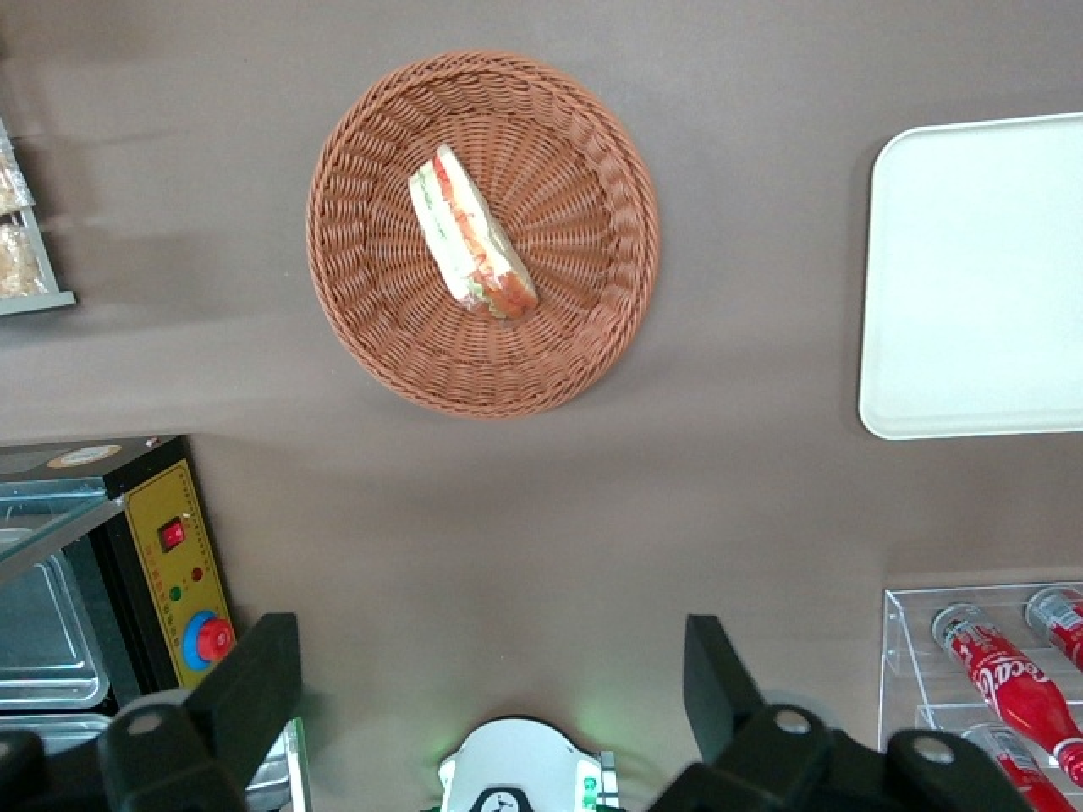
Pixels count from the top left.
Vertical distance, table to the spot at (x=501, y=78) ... 4.9 centimeters
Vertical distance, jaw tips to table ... 46.3 centimeters
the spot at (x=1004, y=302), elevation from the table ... 0.0 centimeters
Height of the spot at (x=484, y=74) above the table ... 5.2 centimeters
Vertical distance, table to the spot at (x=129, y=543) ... 11.9 centimeters
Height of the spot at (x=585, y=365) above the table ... 4.6 centimeters
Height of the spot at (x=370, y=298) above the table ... 1.8 centimeters
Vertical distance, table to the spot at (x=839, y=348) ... 0.0 centimeters
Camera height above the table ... 60.2 centimeters
